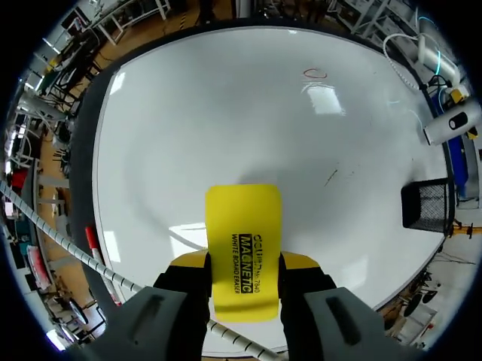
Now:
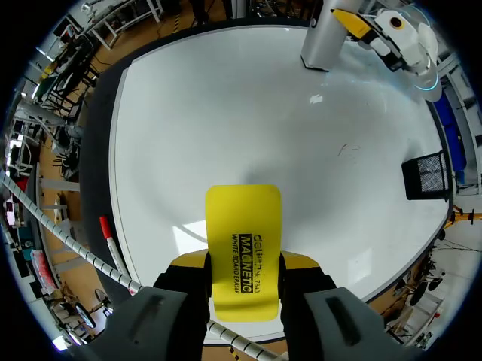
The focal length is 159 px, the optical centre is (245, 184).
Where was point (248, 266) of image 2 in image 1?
moved
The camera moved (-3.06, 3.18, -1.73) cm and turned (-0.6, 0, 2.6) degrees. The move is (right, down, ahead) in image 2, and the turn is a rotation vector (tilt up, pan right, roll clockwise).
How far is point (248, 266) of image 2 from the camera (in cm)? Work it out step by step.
Same point in image 1: it moved, so can't triangulate
Estimated depth ≈ 9.0 cm
